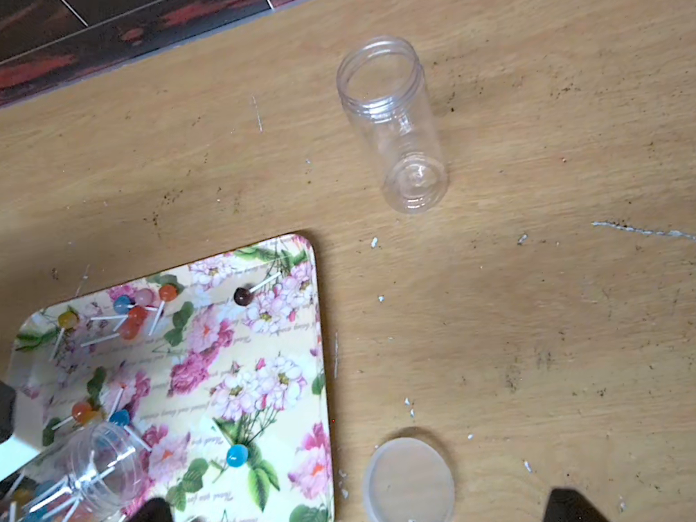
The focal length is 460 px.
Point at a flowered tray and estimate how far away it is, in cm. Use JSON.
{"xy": [219, 386], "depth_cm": 34.9}
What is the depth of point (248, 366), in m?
0.349
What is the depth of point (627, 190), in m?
0.319
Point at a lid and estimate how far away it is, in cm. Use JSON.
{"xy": [408, 478], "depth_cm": 28.3}
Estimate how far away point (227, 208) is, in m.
0.431
